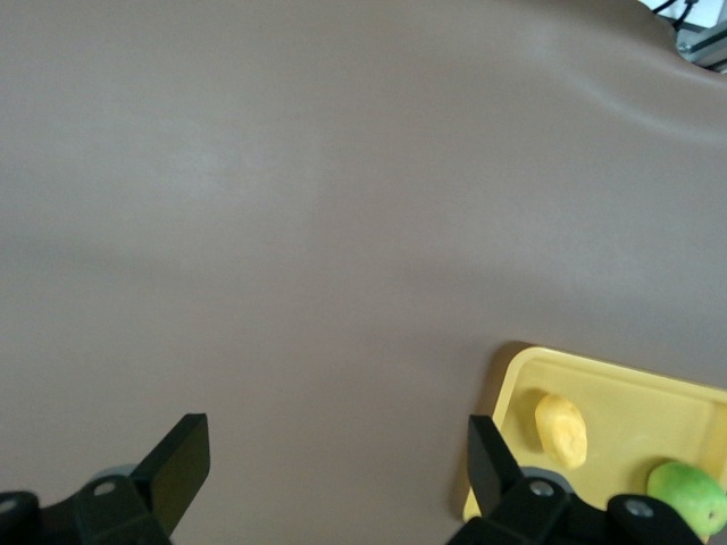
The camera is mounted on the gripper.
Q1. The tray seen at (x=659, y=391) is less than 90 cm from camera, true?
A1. yep

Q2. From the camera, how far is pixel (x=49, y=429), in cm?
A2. 56.0

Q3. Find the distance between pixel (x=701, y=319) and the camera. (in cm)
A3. 54.7

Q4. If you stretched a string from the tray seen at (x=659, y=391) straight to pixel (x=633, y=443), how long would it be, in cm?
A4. 7.6

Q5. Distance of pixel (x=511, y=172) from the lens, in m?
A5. 0.524

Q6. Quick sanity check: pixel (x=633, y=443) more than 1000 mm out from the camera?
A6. nope

